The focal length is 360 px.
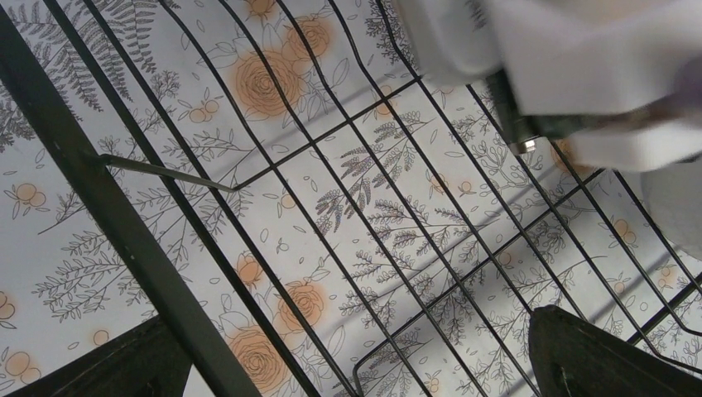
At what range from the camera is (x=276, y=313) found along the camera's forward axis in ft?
0.71

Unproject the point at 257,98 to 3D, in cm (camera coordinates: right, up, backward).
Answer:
(-6.0, 6.3, -22.8)

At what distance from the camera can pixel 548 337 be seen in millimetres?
84

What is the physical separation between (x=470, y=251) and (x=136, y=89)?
236mm

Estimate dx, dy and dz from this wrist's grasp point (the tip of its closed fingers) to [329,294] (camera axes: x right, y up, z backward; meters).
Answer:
(-0.016, -0.026, -0.128)

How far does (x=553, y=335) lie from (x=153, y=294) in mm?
87

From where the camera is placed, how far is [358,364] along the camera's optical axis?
222 millimetres

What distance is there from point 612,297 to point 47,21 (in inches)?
16.10

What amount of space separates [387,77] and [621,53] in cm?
18.9

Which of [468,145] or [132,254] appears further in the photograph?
[468,145]

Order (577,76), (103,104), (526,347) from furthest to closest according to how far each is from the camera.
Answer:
(526,347), (103,104), (577,76)

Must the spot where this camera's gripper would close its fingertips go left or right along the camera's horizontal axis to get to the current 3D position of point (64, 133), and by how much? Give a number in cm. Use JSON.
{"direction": "left", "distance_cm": 6.1}

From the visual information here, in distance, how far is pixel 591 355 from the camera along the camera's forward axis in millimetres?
69

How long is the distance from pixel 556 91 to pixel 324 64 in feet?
0.62

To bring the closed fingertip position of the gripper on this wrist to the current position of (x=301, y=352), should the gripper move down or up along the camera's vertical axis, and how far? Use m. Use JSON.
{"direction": "down", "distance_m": 0.060}

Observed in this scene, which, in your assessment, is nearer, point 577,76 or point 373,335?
point 577,76

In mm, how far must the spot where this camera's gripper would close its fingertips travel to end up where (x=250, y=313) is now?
137

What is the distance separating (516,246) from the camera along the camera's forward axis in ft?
0.80

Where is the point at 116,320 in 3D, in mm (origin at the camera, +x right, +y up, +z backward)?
(-136, -71, -205)

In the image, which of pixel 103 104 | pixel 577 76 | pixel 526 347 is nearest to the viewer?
pixel 577 76

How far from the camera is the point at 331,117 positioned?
0.23 meters

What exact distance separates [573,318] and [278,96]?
0.20m

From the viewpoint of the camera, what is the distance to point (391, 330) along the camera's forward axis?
0.743 ft

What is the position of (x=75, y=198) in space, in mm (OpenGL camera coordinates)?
(-162, -1, -208)

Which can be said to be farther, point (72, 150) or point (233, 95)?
point (233, 95)

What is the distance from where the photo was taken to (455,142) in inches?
9.61

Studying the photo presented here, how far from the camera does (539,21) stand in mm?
64
